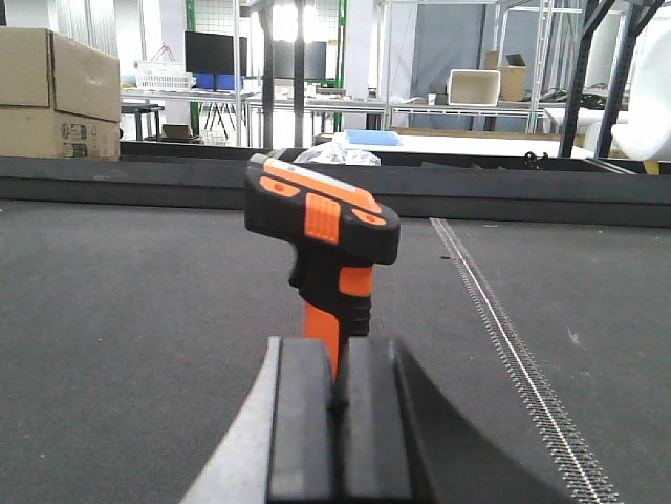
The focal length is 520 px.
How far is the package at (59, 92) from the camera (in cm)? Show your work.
Physical size: about 21.5 cm
Edges: (57, 157), (61, 35)
Size in pixels = sqrt((61 - 57)^2 + (157 - 35)^2) = 122 px
Distance = focal length * physical size / size in pixels = 520 * 21.5 / 122 = 91.6 cm
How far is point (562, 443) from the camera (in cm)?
35.8
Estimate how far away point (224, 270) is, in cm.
64.3
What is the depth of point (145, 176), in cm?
91.2
